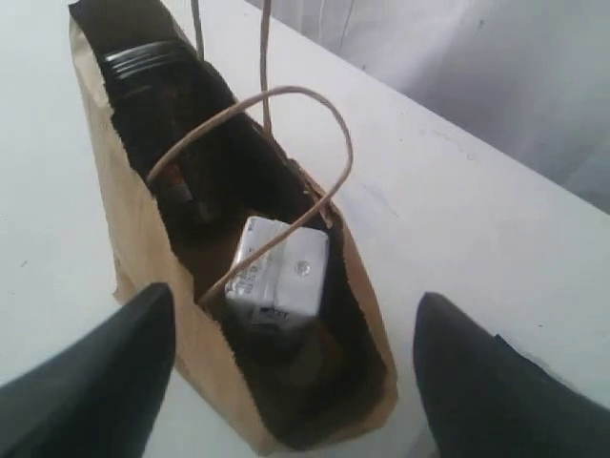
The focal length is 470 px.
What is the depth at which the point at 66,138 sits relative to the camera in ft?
1.864

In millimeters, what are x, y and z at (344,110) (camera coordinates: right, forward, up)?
(56, 643, 134)

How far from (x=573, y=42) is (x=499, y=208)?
21.1 cm

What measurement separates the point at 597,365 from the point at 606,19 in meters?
0.368

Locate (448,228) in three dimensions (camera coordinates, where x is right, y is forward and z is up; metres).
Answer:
(0.170, 0.553, -0.024)

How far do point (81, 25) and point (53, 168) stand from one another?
314 millimetres

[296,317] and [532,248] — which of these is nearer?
[296,317]

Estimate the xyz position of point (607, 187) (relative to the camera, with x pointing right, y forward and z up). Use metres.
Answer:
(0.419, 0.654, 0.028)

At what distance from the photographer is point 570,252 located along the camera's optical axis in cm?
54.4

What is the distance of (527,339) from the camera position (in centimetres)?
48.7

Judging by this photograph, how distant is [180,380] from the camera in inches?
17.18

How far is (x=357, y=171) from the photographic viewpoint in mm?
589

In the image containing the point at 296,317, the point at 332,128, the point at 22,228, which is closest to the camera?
the point at 296,317

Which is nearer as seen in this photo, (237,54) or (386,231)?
(386,231)

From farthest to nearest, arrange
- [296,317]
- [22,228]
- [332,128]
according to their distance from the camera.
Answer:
[332,128] → [22,228] → [296,317]

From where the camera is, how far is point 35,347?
0.442m

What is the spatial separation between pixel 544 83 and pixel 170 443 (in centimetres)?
59.7

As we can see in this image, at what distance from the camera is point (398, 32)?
2.294 feet

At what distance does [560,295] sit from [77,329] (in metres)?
0.500

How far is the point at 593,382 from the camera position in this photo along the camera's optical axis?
1.534ft

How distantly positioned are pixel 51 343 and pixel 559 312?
51.1cm

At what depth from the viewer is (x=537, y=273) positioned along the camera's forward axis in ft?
1.734

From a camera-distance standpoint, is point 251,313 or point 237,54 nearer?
point 251,313
